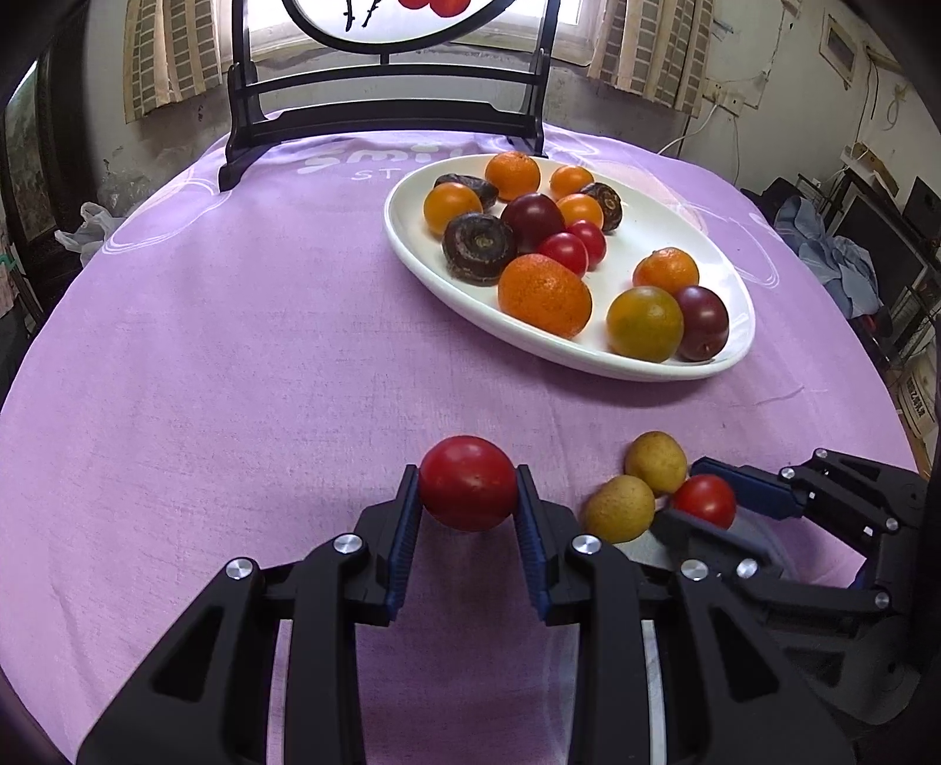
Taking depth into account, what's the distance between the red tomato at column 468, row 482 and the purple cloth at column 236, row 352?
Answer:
My estimate is 13.7 cm.
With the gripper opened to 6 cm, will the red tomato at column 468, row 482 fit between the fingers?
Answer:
yes
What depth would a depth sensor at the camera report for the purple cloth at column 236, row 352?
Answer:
About 15.7 cm.
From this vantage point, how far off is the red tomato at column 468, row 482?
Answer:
The camera is 10.3 cm from the red tomato at column 468, row 482.
